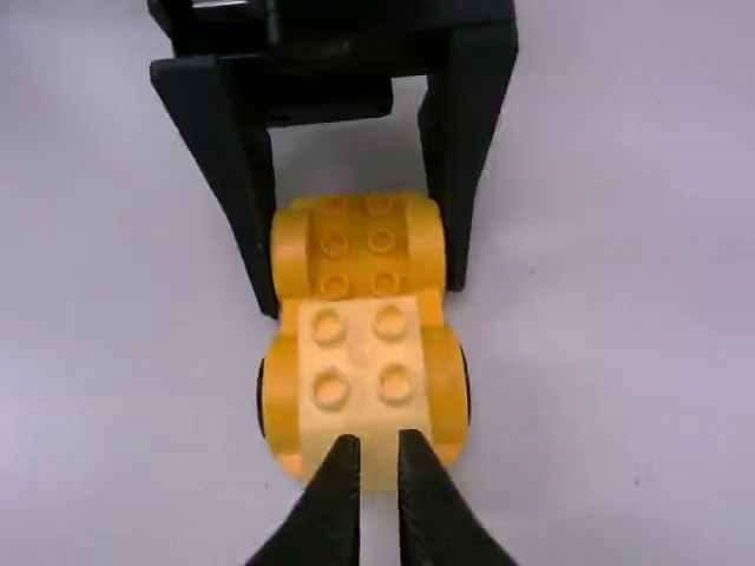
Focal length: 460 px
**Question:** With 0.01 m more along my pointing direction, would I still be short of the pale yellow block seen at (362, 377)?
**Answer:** yes

